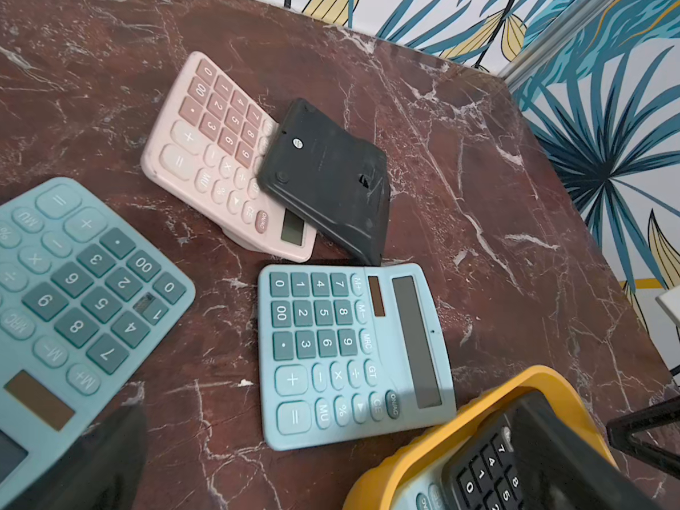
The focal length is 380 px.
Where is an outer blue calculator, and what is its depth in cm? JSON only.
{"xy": [353, 349], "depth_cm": 29.3}
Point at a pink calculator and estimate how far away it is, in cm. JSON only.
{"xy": [212, 133], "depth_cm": 28.6}
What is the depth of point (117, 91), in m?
0.32
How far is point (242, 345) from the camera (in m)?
0.28
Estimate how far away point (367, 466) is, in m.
0.28
